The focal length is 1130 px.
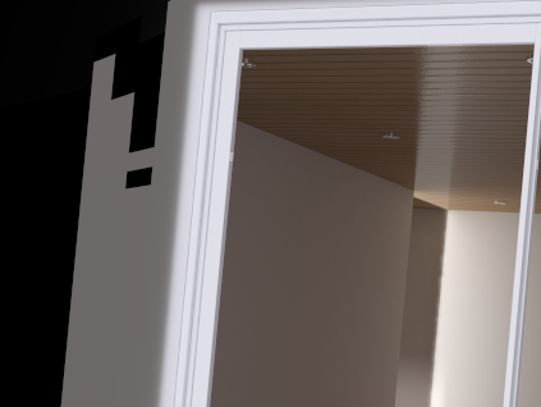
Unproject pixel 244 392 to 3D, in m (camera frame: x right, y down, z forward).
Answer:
(-0.16, 1.14, 6.83)

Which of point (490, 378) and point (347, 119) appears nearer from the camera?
point (347, 119)

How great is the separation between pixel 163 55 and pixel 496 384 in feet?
21.5

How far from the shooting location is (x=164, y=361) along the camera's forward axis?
152 inches

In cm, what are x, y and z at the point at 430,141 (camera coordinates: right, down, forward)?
(94, -37, 667)

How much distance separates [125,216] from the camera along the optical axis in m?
4.00

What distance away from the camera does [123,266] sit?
3.98m

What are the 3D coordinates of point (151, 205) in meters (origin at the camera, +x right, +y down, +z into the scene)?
(-0.41, 0.01, 3.96)

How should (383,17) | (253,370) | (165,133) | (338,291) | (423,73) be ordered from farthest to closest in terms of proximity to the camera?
(338,291) > (253,370) > (423,73) > (165,133) > (383,17)

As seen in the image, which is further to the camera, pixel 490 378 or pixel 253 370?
pixel 490 378

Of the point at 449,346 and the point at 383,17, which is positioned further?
the point at 449,346

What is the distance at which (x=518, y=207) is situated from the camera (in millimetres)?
9513

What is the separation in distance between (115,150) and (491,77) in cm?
174

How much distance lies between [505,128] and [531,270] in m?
3.99

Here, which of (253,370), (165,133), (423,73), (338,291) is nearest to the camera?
(165,133)

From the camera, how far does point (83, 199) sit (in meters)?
4.10

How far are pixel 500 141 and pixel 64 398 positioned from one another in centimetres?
330

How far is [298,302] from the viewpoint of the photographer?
7400mm

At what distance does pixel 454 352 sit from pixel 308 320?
2871mm

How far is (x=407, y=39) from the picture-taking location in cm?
361

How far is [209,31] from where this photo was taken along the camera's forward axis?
394 cm

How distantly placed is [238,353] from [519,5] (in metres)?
3.76

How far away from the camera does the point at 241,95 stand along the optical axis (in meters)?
5.89
